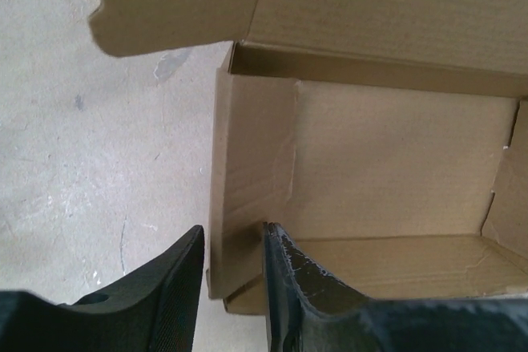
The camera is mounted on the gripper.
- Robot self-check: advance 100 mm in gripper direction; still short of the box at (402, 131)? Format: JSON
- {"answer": false}
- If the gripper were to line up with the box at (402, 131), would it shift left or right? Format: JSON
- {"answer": "right"}
